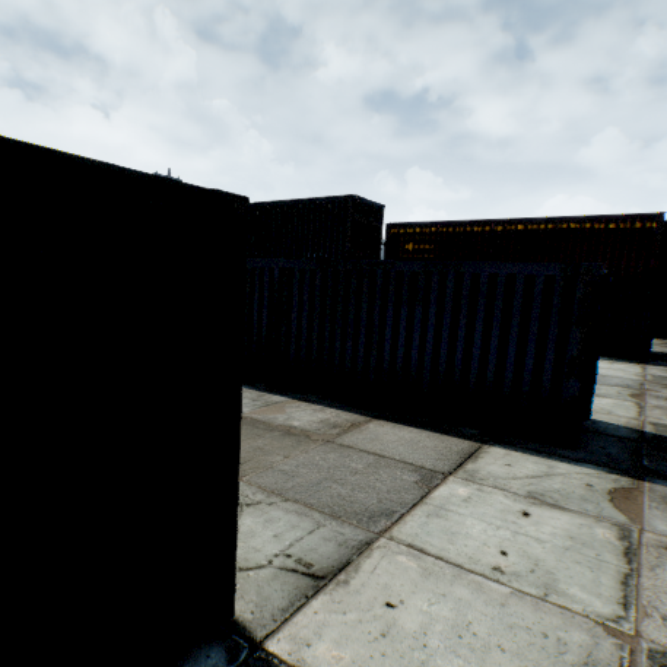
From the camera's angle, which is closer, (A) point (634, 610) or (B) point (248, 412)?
(A) point (634, 610)

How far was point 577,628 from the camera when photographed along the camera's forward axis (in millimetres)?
3614

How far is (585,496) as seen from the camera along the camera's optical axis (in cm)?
609

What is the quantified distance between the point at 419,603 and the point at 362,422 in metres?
4.93

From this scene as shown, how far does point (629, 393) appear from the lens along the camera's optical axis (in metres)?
13.2

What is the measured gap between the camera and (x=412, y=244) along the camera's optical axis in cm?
2588

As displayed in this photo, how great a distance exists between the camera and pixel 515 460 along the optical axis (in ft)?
23.7

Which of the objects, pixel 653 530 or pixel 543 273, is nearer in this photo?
pixel 653 530

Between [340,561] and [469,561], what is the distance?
1213mm

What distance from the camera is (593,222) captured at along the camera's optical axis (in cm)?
2155

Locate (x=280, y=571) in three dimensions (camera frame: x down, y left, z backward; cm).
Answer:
(207, 47, -393)

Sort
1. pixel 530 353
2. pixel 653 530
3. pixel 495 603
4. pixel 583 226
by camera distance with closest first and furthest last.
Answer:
pixel 495 603 < pixel 653 530 < pixel 530 353 < pixel 583 226

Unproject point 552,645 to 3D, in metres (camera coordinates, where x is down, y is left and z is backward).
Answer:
(2.25, -1.55, -3.40)

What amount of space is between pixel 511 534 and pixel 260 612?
2.84m

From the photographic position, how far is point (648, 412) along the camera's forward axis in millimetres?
11092

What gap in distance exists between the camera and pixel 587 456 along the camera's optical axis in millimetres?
7692

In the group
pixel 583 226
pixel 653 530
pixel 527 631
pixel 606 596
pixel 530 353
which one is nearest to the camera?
pixel 527 631

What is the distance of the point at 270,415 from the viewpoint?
8637mm

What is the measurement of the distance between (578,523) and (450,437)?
290cm

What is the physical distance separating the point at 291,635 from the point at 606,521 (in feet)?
13.2

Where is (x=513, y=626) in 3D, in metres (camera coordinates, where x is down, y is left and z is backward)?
(2.22, -1.33, -3.55)

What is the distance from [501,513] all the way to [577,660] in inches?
85.4

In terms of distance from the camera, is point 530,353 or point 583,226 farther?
point 583,226
